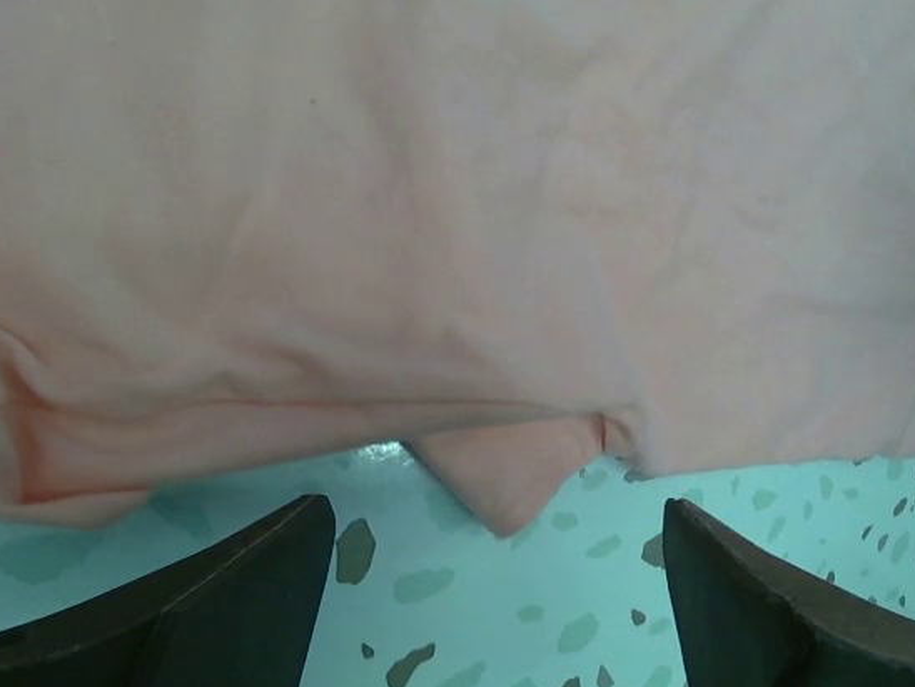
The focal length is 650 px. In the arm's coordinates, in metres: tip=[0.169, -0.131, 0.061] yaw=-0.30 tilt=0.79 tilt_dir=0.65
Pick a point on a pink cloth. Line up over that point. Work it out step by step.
Pink cloth: pixel (690, 231)
Spot straight below the gripper: (413, 453)
Error right in the picture ~ 0.110 m
Error up in the picture ~ 0.065 m
Picture right, in the arm's axes = (cos(yaw), sin(yaw)) = (cos(-0.30), sin(-0.30)) = (0.955, -0.296)
Picture up, in the arm's axes = (-sin(yaw), cos(yaw)) = (0.296, 0.955)
Move = error right * picture right + error up * picture up = 0.110 * (0.955, -0.296) + 0.065 * (0.296, 0.955) = (0.124, 0.030) m
Target = tip + move = (0.169, -0.131) + (0.124, 0.030) = (0.293, -0.101) m
Distance to move = sqrt(0.124**2 + 0.030**2) = 0.128 m
Lined up already (within 0.02 m)? 0.128 >= 0.02, so no
